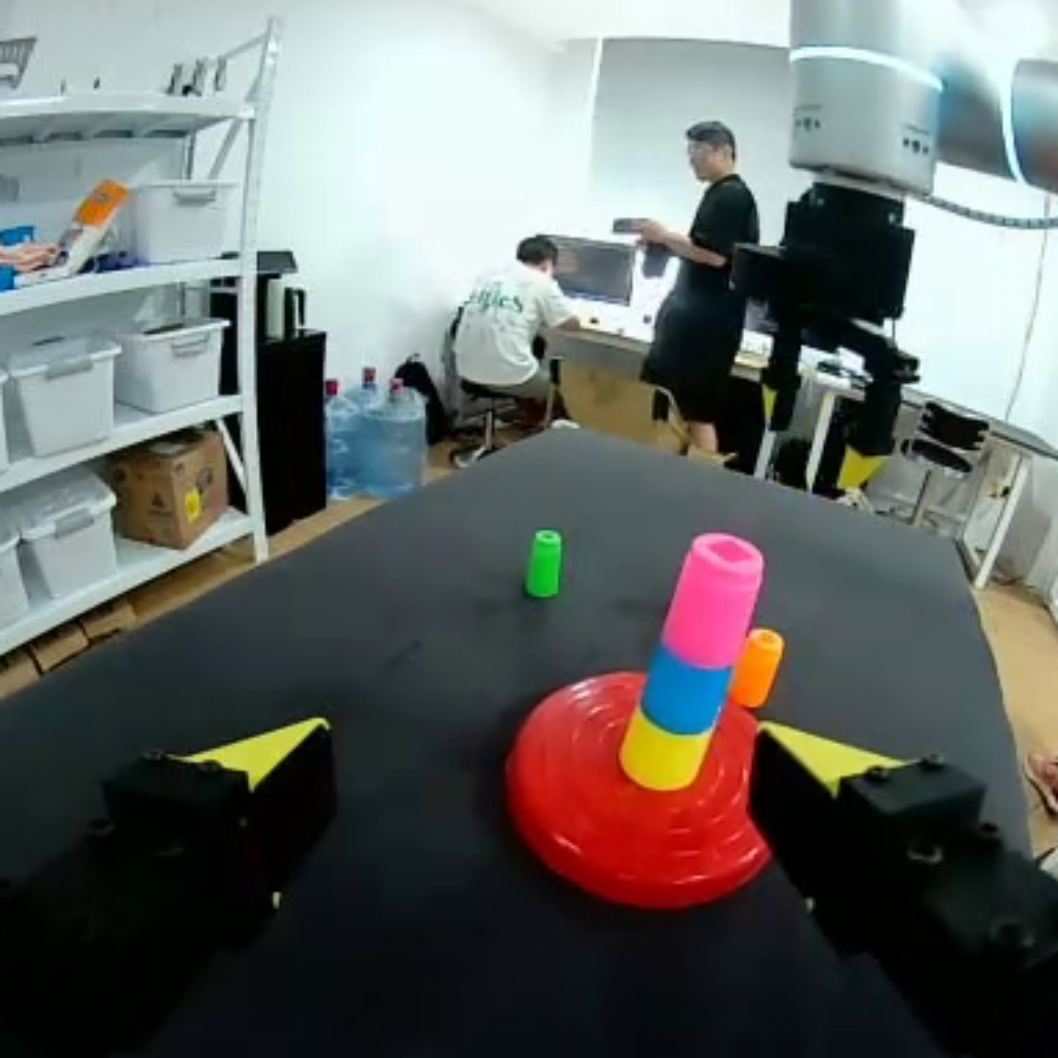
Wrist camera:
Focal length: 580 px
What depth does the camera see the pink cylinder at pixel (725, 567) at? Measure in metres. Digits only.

0.24

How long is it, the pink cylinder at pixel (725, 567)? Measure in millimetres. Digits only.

61

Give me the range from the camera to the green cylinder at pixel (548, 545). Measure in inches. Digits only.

19

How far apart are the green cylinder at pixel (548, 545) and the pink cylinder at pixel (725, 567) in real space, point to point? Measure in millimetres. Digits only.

261

